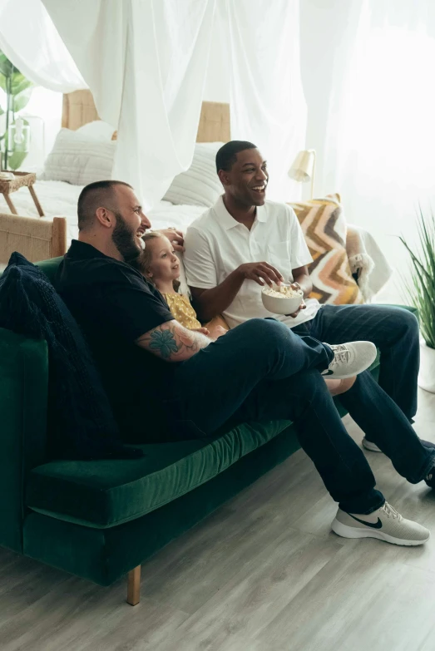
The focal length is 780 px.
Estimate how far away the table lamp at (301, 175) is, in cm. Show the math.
Edge pixels: (313, 149), (310, 198)
Real size ~ 26.5 cm
Size in the image = sqrt((313 - 310)**2 + (198 - 149)**2) = 49 px
Distance = focal length * real size / size in the image = 780 * 26.5 / 49 = 421.8 cm
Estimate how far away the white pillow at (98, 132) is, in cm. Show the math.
Edge pixels: (75, 131), (116, 135)
Real size ~ 28.2 cm
Size in the image = sqrt((116 - 75)**2 + (135 - 131)**2) = 41 px
Distance = focal length * real size / size in the image = 780 * 28.2 / 41 = 536.5 cm
